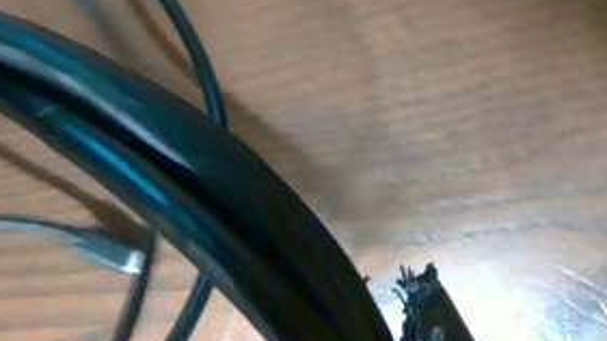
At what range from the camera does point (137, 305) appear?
0.274 meters

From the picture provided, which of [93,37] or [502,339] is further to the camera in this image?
[93,37]

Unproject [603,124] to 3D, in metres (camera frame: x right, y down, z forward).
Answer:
(0.095, -0.015, 0.213)

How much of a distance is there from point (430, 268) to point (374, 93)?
0.061 meters

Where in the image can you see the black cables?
(113,113)

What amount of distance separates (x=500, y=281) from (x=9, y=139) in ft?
0.642

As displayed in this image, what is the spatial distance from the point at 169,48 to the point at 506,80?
12.3 cm

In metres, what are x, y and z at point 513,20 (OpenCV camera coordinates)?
(0.068, -0.049, 0.220)

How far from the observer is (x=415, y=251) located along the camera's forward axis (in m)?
0.237

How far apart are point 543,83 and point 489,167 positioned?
0.032 meters

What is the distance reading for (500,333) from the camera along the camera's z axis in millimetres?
229

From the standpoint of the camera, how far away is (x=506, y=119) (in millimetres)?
223

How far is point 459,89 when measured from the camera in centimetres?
22.7

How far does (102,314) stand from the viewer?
0.916 feet

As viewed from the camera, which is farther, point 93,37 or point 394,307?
point 93,37

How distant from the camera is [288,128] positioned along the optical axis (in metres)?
0.249

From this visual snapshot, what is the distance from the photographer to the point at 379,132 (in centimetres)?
23.8
